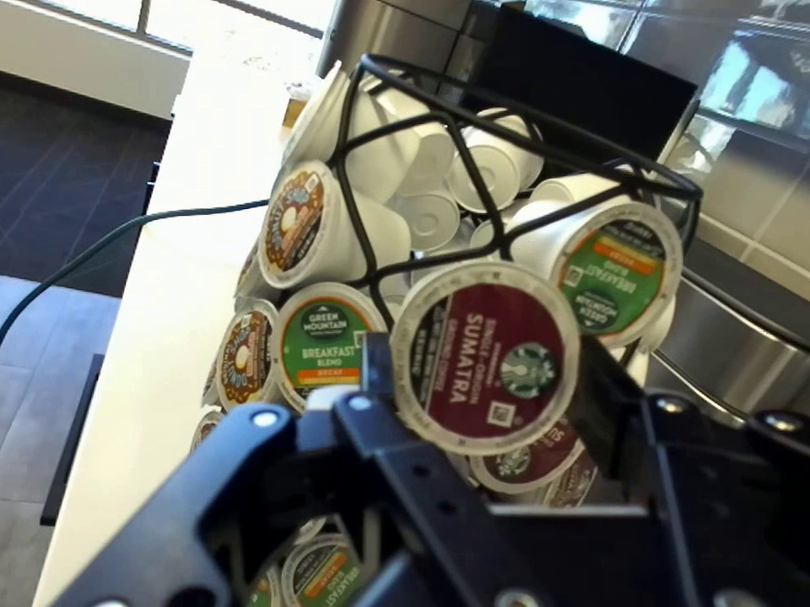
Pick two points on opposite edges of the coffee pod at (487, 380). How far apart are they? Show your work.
True size: about 5.0 cm
Edge pixels: (480, 261), (493, 455)
Size in the image = sqrt((493 - 480)^2 + (455 - 261)^2) = 194 px
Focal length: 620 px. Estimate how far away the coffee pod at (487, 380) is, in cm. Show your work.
Depth = focal length * true size / size in the image = 620 * 5.0 / 194 = 16.0 cm
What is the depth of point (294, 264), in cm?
23.7
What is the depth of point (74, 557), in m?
0.316
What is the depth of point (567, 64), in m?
0.560
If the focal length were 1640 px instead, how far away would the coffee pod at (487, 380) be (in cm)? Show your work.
Depth = focal length * true size / size in the image = 1640 * 5.0 / 194 = 42.3 cm
